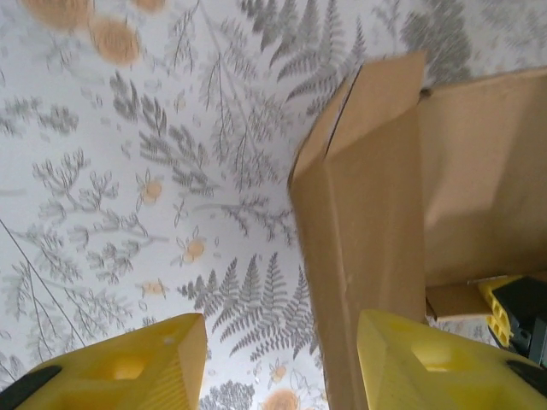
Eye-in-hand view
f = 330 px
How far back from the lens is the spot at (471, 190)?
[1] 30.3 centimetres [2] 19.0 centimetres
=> 1
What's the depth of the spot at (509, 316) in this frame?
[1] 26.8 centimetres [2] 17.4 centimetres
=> 1
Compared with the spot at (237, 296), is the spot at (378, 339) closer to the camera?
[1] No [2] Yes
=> 2
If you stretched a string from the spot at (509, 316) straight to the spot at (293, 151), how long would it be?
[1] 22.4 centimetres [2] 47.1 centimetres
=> 1
